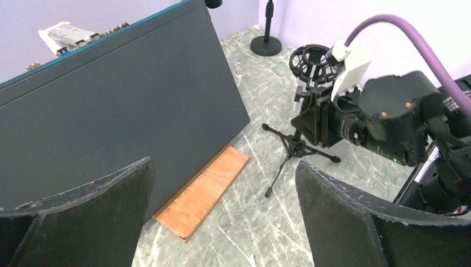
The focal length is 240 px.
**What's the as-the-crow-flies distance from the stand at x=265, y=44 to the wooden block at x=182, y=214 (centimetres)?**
62.4 centimetres

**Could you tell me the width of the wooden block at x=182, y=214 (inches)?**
2.9 inches

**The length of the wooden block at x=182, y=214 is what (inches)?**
8.5 inches

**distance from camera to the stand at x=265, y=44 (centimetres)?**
82.4 centimetres

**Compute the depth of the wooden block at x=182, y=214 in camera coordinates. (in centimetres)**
46.1 centimetres

